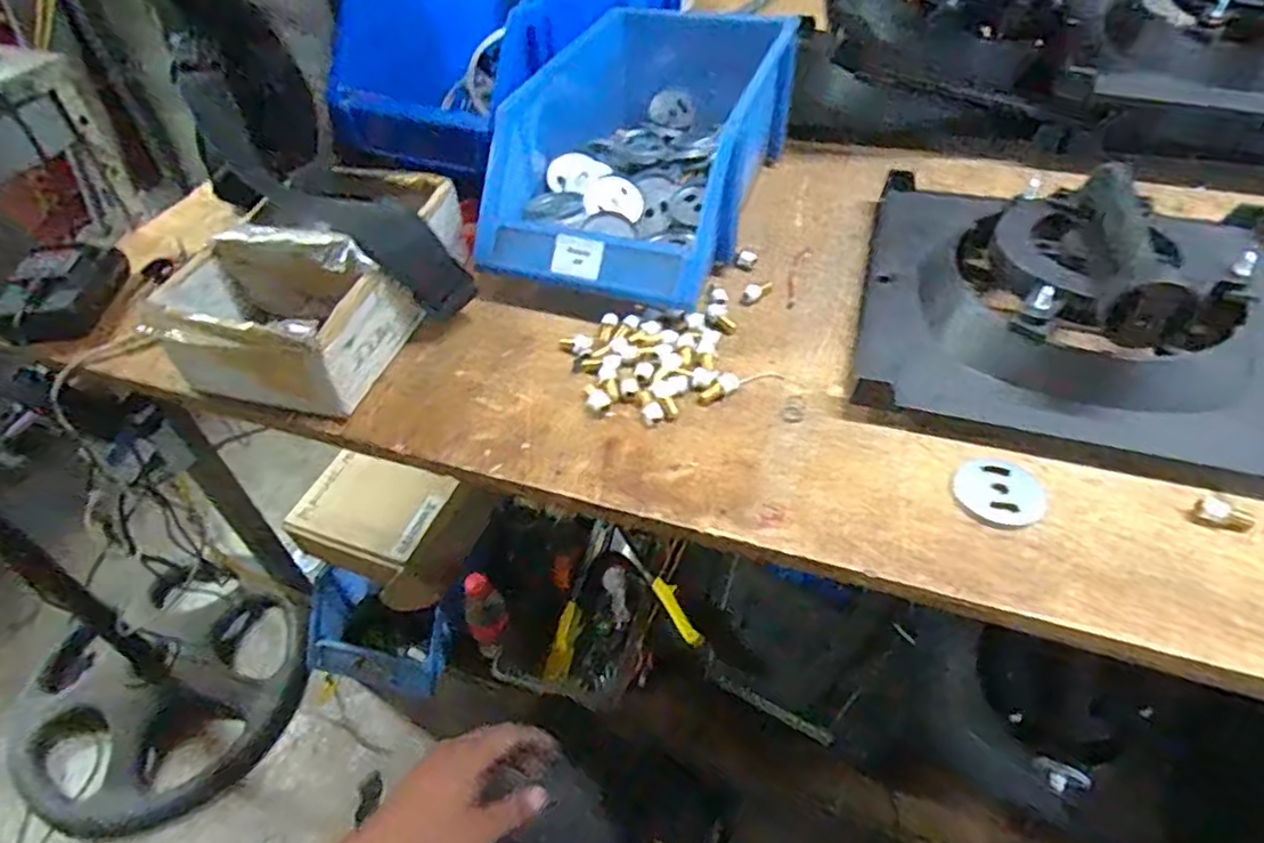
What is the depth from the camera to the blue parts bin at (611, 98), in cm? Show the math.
Opposite edges: (488, 150), (780, 150)
Physical span parallel to the image plane ≈ 26.7 cm
Span in pixels = 780 - 488 = 292 px
Focal length ≈ 700 px
Distance from the camera = focal length · physical span / span in pixels = 700 · 26.7 / 292 = 64.0 cm
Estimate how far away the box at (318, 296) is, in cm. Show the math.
Opposite edges: (137, 312), (425, 312)
Physical span parallel to the image plane ≈ 22.9 cm
Span in pixels = 425 - 137 = 288 px
Distance from the camera = focal length · physical span / span in pixels = 700 · 22.9 / 288 = 55.7 cm
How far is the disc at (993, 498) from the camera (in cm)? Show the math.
Opposite edges: (950, 486), (1048, 502)
Physical span parallel to the image plane ≈ 6.0 cm
Span in pixels = √((1048 - 950)² + (502 - 486)²) = 99 px
Distance from the camera = focal length · physical span / span in pixels = 700 · 6.0 / 99 = 42.4 cm
